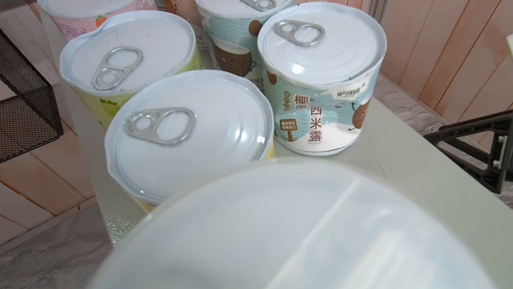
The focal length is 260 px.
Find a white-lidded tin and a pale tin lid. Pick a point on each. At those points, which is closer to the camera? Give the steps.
White-lidded tin: pixel (140, 47), depth ≈ 15.7 cm
Pale tin lid: pixel (213, 130), depth ≈ 12.1 cm
Compare the depths: 12.1 < 15.7
Closer: pale tin lid
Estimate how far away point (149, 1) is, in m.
0.202
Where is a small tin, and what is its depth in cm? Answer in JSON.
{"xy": [322, 42], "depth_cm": 15.7}
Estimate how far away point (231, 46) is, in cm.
18.8
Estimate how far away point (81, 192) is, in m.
0.568
